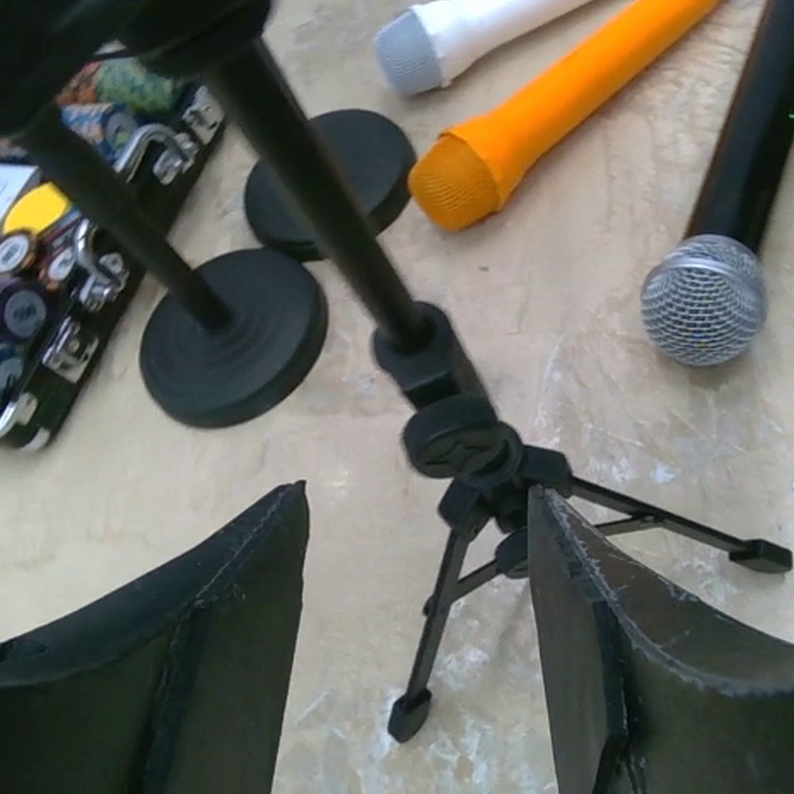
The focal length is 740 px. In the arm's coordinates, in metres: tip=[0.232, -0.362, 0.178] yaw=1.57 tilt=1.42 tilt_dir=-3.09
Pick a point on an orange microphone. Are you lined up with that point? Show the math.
Orange microphone: pixel (467, 175)
Where the gripper would land if lowered vertically: (415, 510)
Gap right in the image ≈ -0.021 m (measured in the arm's xy plane; from this camera angle, the point appears right of the landing spot)
Gap up in the image ≈ 0.230 m
Image right, in the arm's axes = (cos(yaw), sin(yaw)) = (cos(1.57), sin(1.57)) = (0.001, 1.000)
Image up, in the arm's axes = (-sin(yaw), cos(yaw)) = (-1.000, 0.001)
Move = gap right × image right + gap up × image up = -0.021 × (0.001, 1.000) + 0.230 × (-1.000, 0.001) = (-0.230, -0.021) m
Target = tip + move = (0.232, -0.362) + (-0.230, -0.021) = (0.002, -0.383) m
Length of the move = √((-0.230)² + (-0.021)²) = 0.231 m
Lined up (within 0.02 m)? 0.231 ≥ 0.02, so no
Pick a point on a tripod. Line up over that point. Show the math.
Tripod: pixel (195, 26)
Where the gripper would land if lowered vertically: (415, 510)
Gap right in the image ≈ 0.005 m (measured in the arm's xy plane; from this camera angle, the point appears left of the landing spot)
Gap up in the image ≈ 0.024 m
Image right, in the arm's axes = (cos(yaw), sin(yaw)) = (cos(1.57), sin(1.57)) = (0.001, 1.000)
Image up, in the arm's axes = (-sin(yaw), cos(yaw)) = (-1.000, 0.001)
Move = gap right × image right + gap up × image up = 0.005 × (0.001, 1.000) + 0.024 × (-1.000, 0.001) = (-0.024, 0.005) m
Target = tip + move = (0.232, -0.362) + (-0.024, 0.005) = (0.208, -0.357) m
Length of the move = √((-0.024)² + 0.005²) = 0.025 m
Already lined up (within 0.02 m)? 0.025 ≥ 0.02, so no
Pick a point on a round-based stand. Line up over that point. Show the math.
Round-based stand: pixel (219, 376)
Where the gripper would land if lowered vertically: (415, 510)
Gap right in the image ≈ -0.164 m
Gap up in the image ≈ 0.153 m
Image right, in the arm's axes = (cos(yaw), sin(yaw)) = (cos(1.57), sin(1.57)) = (0.001, 1.000)
Image up, in the arm's axes = (-sin(yaw), cos(yaw)) = (-1.000, 0.001)
Move = gap right × image right + gap up × image up = -0.164 × (0.001, 1.000) + 0.153 × (-1.000, 0.001) = (-0.153, -0.164) m
Target = tip + move = (0.232, -0.362) + (-0.153, -0.164) = (0.079, -0.526) m
Length of the move = √((-0.153)² + (-0.164)²) = 0.224 m
Already lined up (within 0.02 m)? 0.224 ≥ 0.02, so no
